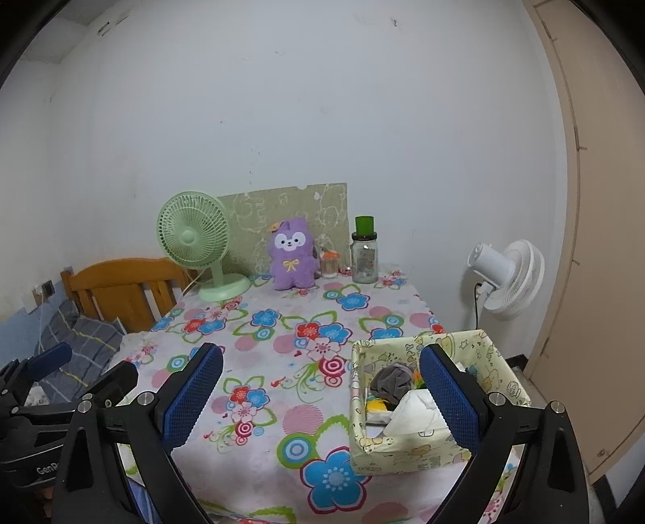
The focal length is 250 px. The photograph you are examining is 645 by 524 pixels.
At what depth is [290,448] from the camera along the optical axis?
0.866 feet

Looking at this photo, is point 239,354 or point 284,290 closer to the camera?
point 239,354

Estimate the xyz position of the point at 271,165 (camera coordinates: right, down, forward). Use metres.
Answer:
(-0.154, -0.348, 0.712)

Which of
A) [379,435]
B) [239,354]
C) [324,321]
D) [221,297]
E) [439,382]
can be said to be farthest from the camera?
[221,297]

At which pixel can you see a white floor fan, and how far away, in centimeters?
[508, 277], 63.6 centimeters

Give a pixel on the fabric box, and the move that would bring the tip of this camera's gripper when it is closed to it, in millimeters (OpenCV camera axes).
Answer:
[403, 448], offset (71, 114, 41)

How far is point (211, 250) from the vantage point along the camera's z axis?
0.60 m

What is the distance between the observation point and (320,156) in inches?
27.66

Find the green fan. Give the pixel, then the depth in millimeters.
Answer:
(193, 238), 562 millimeters

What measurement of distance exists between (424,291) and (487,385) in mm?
650

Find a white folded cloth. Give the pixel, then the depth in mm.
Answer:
(415, 415), 207 mm

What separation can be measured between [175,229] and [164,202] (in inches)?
12.06

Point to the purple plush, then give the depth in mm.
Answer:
(290, 253), 701 mm

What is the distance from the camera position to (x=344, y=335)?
0.49 m

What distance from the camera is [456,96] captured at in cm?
58.9

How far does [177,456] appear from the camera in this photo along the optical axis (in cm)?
23.3

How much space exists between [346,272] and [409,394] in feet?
1.92

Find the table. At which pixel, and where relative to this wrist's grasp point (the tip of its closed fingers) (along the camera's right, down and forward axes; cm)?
(281, 322), offset (-8.9, 6.9, 42.4)

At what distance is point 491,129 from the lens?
624mm

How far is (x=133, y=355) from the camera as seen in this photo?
436 millimetres

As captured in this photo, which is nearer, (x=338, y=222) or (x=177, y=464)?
(x=177, y=464)

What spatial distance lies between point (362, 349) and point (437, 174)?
67.5cm

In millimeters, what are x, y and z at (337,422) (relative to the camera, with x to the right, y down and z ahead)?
(23, 201, 301)
